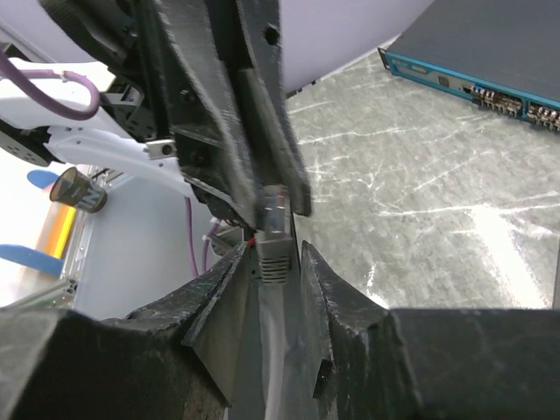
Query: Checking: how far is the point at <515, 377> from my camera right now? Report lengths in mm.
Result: 29
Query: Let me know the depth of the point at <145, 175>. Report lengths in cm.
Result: 44.4
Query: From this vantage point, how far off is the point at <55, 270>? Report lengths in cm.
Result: 202.7
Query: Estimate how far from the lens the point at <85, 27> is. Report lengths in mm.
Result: 211
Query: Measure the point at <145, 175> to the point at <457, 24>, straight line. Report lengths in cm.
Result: 46.3
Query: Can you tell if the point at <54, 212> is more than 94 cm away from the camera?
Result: Yes.
